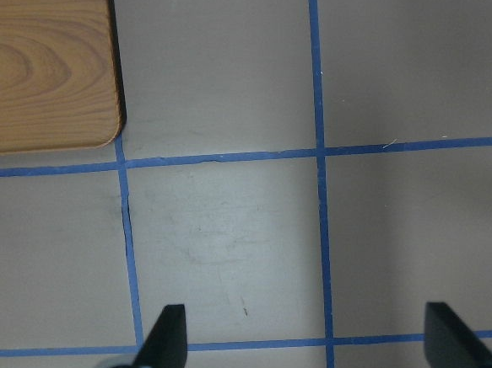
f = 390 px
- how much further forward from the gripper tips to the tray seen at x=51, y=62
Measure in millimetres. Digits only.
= 318
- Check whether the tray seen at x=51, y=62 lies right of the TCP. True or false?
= False.
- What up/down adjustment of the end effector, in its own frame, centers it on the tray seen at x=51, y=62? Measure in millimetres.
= up by 155
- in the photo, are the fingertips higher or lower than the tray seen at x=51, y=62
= Lower.
